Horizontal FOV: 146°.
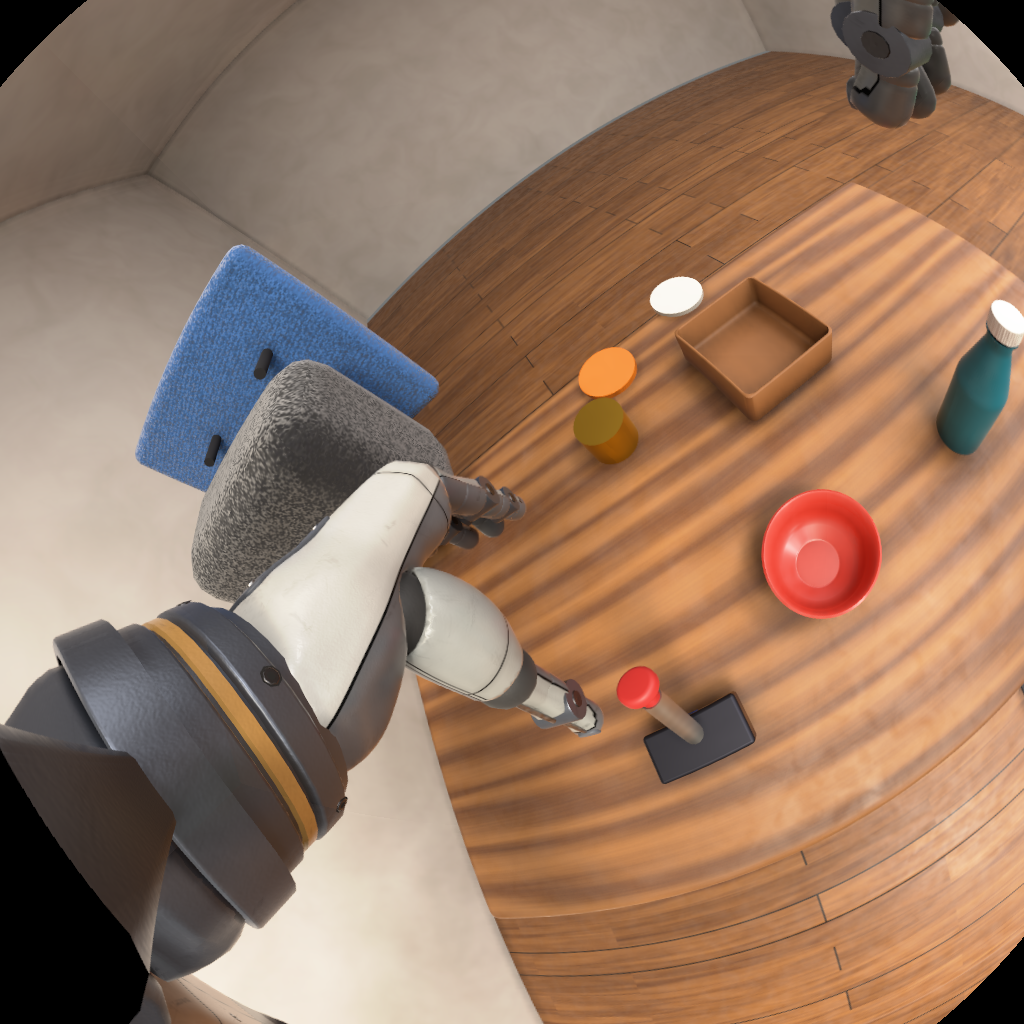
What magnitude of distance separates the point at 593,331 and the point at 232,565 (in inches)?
66.45

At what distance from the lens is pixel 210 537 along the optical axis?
0.42 m

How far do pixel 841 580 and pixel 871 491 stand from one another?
0.10 metres

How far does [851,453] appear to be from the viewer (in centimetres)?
29.8

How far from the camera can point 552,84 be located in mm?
2233

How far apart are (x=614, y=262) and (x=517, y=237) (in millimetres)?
1142

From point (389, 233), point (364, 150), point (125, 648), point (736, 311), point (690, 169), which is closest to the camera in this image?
point (125, 648)

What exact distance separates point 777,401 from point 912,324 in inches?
9.22

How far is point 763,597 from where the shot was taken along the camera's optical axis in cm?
31.9

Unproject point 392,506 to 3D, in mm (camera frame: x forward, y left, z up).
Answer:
(109, 33, 2)

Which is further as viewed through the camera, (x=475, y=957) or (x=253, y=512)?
(x=475, y=957)

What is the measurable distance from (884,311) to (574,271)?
195.7 cm

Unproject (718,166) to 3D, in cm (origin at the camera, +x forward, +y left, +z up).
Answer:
(155.0, -124.8, 208.8)

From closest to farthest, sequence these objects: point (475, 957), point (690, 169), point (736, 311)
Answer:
point (736, 311) → point (475, 957) → point (690, 169)

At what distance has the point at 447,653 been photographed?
0.10 m

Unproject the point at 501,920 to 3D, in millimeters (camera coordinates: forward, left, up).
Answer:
(929, 39, -1507)

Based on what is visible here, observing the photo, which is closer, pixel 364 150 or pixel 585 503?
pixel 585 503

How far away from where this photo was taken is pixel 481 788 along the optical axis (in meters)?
0.42

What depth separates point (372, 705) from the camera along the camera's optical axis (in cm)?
7.3

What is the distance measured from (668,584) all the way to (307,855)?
121.4 cm

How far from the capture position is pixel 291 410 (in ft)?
1.24

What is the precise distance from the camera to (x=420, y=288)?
316.7 cm

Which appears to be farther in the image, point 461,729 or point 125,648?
point 461,729
